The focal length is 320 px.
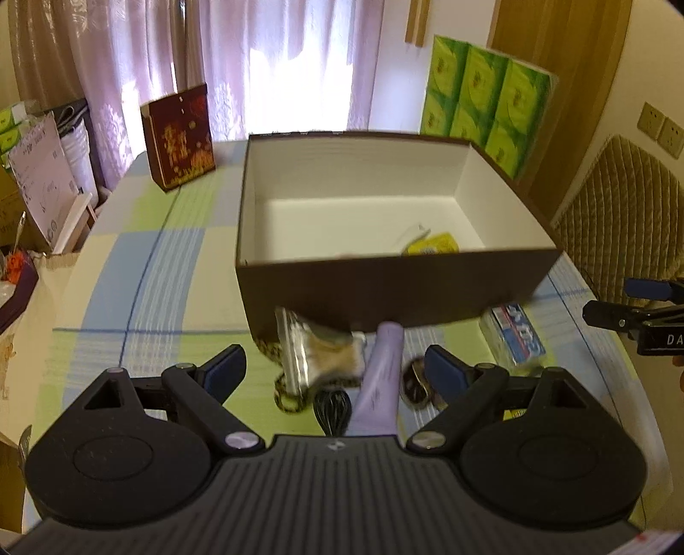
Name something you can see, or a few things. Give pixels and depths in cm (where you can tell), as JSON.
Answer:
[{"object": "dark red gift box", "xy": [180, 137], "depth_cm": 40.9}, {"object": "clear bag", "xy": [314, 350]}, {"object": "black brush", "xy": [332, 411], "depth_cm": 27.6}, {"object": "white spoon", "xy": [414, 234], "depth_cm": 44.2}, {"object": "checked tablecloth", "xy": [128, 299], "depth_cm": 33.2}, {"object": "brown box", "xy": [398, 286], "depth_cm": 28.2}]

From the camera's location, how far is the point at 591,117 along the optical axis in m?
0.619

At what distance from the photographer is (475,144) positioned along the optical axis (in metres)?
0.438

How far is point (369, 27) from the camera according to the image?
94.6 centimetres

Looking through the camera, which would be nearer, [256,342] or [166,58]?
[256,342]

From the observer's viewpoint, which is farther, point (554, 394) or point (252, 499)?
point (554, 394)

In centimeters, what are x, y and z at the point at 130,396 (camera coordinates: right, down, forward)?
(-6.0, 3.3, 7.2)

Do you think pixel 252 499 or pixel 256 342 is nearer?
pixel 252 499

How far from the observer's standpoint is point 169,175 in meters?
0.442

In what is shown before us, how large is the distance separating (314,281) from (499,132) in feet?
1.615

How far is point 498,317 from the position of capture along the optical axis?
13.19 inches

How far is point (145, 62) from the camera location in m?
0.805

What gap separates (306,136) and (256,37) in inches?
39.03

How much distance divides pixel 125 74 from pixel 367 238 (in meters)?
1.145

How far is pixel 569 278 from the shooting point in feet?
1.415

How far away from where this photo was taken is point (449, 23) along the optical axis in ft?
1.900

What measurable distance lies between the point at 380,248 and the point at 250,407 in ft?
0.824

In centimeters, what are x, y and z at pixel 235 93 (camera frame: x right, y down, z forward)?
(-45.0, -78.6, 112.1)
